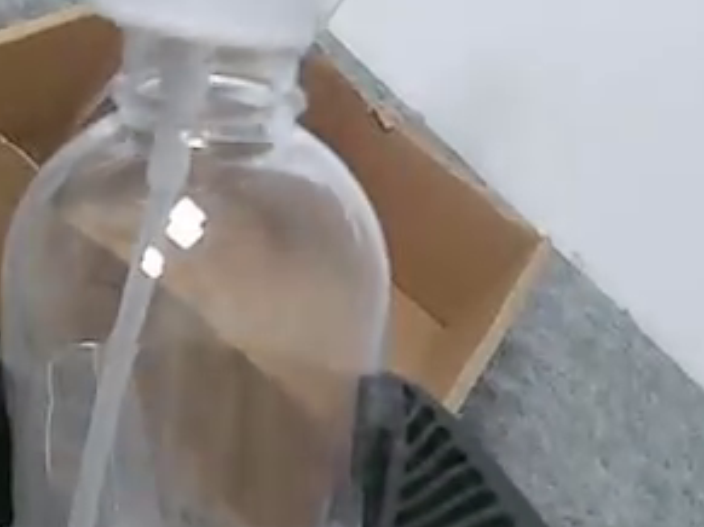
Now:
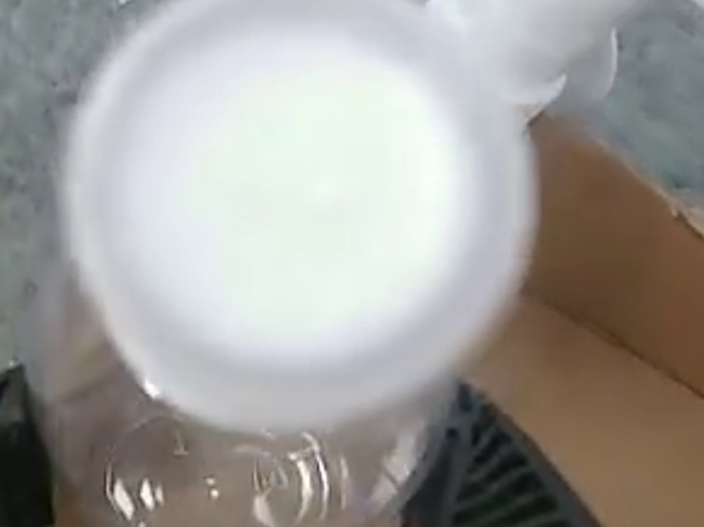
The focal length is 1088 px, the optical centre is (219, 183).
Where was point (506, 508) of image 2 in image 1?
on the gripper
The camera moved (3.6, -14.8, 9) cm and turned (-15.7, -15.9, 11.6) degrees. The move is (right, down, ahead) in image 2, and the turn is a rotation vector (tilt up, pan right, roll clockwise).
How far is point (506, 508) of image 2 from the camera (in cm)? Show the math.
Same point in image 1: it moves with the camera, so can't triangulate
Depth by eye ≈ 10.2 cm
